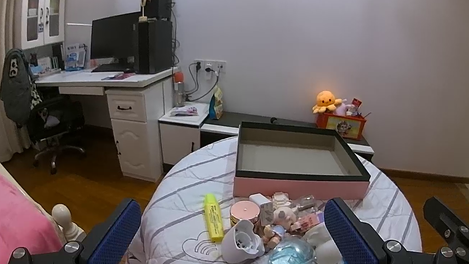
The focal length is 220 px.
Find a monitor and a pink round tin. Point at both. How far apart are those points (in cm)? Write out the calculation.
Monitor: pixel (114, 47), depth: about 150.4 cm
Pink round tin: pixel (244, 212), depth: about 31.1 cm
Difference in the image plane: about 126.1 cm
Depth difference = 150.4 - 31.1 = 119.3 cm
Straight-line distance = sqrt(difference in the image plane^2 + depth difference^2) = sqrt(126.1^2 + 119.3^2) = 173.6 cm
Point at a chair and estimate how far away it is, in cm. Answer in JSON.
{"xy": [53, 122], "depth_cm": 135.0}
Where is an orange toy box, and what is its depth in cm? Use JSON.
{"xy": [342, 124], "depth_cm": 137.5}
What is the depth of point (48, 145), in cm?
147.4
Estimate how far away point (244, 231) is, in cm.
28.8
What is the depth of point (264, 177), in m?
0.392
